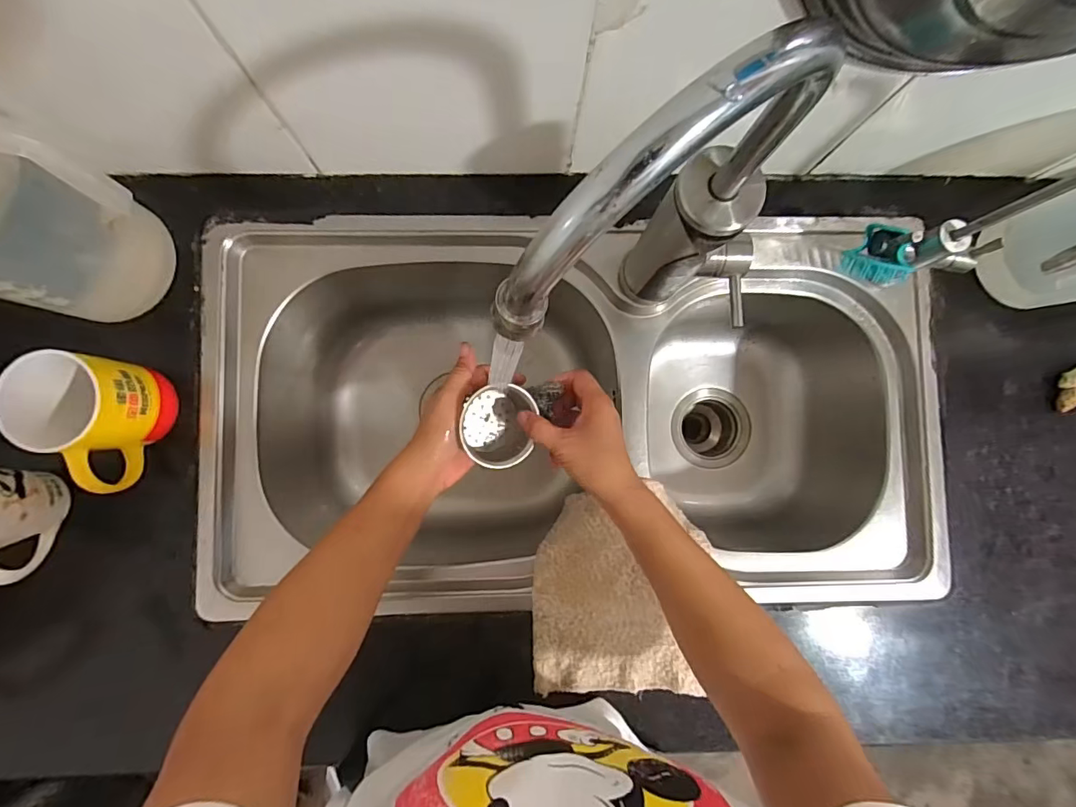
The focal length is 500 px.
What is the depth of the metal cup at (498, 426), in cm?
45.7
